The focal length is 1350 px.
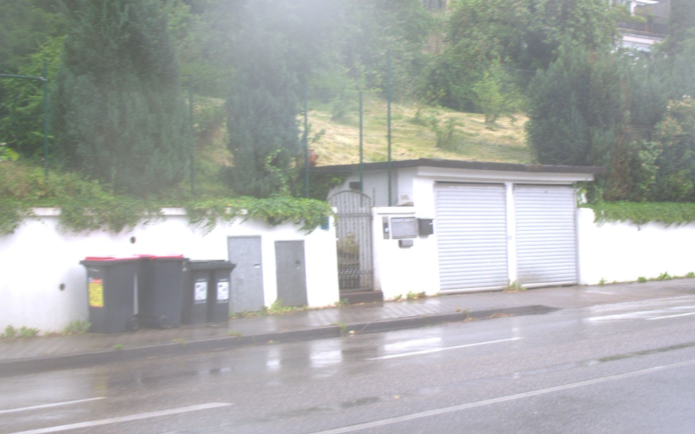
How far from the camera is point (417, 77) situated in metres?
50.1

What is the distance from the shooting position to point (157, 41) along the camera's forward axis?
779 inches

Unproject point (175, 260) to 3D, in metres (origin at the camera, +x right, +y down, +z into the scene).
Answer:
(-2.41, 0.61, 18.85)

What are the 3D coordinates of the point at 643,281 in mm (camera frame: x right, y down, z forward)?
(6538, 1422, 29835)

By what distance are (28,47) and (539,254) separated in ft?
36.5

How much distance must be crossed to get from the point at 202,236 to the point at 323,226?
2713mm

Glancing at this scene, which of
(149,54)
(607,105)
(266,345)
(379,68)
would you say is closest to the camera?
(266,345)

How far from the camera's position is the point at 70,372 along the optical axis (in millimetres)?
18036

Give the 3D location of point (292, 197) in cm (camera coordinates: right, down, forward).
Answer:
(-89, -31, 2191)

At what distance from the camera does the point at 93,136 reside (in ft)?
63.2

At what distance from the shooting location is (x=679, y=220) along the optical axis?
31.6 metres

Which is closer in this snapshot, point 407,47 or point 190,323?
point 190,323

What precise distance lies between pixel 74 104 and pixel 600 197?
46.5 feet

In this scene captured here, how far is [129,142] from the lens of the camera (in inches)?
771

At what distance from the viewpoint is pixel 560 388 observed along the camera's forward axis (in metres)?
11.0

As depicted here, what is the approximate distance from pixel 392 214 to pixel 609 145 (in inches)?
299

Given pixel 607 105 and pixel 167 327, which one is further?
pixel 607 105

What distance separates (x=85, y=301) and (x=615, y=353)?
798 cm

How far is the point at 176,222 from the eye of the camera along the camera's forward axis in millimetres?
19915

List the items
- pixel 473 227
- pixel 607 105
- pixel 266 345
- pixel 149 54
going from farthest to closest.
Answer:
1. pixel 607 105
2. pixel 473 227
3. pixel 149 54
4. pixel 266 345

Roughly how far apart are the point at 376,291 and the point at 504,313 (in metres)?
2.64

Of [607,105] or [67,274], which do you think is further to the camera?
[607,105]

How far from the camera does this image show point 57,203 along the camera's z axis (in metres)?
18.3
